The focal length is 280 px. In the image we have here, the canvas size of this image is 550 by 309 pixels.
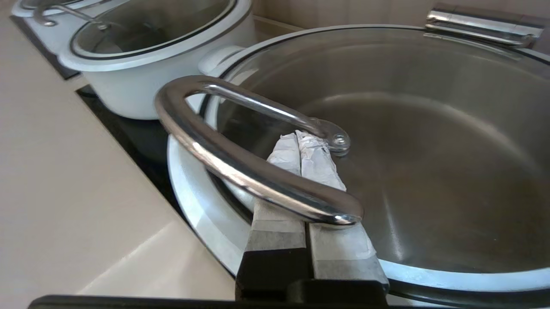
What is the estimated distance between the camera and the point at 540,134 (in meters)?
0.25

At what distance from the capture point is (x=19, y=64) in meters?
0.77

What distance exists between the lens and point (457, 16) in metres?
0.30

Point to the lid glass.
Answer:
(429, 150)

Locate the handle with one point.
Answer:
[240, 168]

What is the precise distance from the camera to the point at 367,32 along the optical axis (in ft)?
1.11

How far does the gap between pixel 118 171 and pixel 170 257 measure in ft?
0.60

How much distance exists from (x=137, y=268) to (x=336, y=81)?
1.035 ft

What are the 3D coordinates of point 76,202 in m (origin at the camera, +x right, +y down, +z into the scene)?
(-0.275, 0.062, 0.371)

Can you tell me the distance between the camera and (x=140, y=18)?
56.6 cm

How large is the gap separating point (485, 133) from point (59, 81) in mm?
858

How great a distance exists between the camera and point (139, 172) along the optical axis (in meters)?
0.39

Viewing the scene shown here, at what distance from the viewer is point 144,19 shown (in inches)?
22.48

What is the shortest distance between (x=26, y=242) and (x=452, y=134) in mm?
533

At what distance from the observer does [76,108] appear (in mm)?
547

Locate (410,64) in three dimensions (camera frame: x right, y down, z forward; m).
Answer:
(0.164, -0.114, 0.331)

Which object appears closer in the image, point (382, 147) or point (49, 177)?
point (382, 147)

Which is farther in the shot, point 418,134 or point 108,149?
point 108,149
